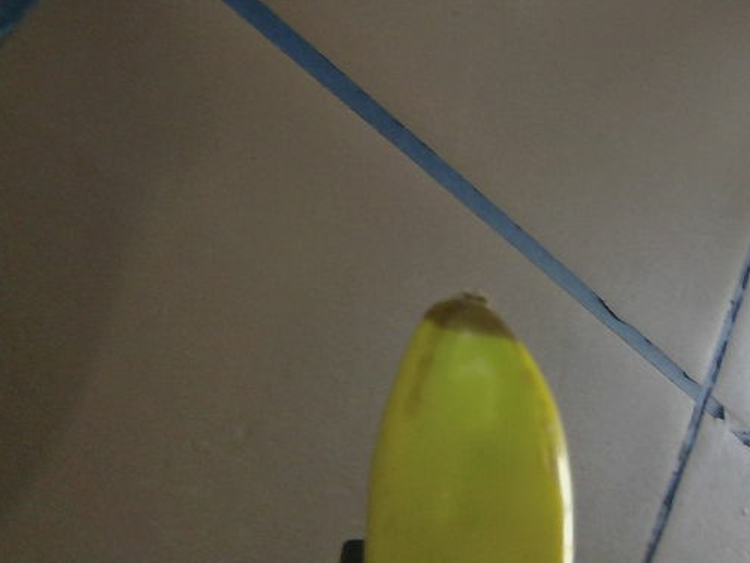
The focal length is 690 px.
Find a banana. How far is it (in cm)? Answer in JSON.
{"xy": [471, 465], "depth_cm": 12.7}
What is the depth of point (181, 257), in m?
0.250
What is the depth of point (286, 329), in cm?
27.2
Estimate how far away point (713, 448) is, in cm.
43.1
